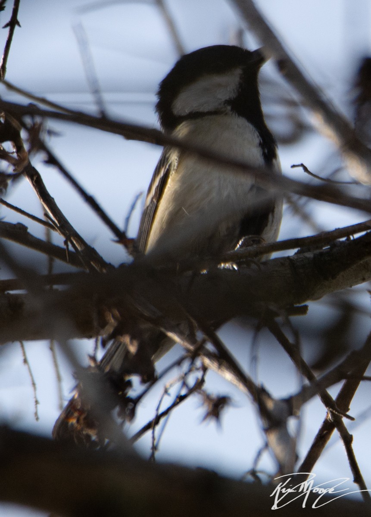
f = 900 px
The camera sees the bird seen at (195, 197) at a depth of 27.9cm.
The spot at (272, 157) is at a depth of 29.1cm.
The range from the camera to the spot at (328, 275) is 23.3cm.
